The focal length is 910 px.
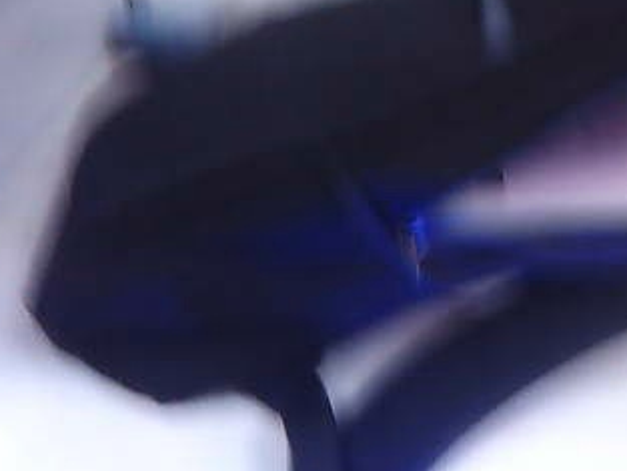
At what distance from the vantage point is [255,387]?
44.2 cm

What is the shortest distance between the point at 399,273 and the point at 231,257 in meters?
0.08

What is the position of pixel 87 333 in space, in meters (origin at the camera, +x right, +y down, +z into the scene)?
(-0.111, 0.049, 0.463)

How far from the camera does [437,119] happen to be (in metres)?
0.43

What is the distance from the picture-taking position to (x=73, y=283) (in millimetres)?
450

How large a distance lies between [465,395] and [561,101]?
0.15 meters

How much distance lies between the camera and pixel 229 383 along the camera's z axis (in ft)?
1.46

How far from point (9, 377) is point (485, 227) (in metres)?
0.25

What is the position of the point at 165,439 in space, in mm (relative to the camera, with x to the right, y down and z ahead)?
(-69, 96, 430)

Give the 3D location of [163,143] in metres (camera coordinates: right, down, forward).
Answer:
(-0.073, -0.045, 0.457)

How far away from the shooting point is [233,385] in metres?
0.44

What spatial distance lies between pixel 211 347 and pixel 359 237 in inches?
3.71

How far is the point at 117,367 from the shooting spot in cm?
45.7

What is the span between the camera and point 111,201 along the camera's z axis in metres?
0.44

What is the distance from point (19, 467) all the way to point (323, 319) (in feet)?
0.50

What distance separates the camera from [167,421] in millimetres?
439

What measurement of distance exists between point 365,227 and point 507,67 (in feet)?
0.35

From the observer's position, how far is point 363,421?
0.43m
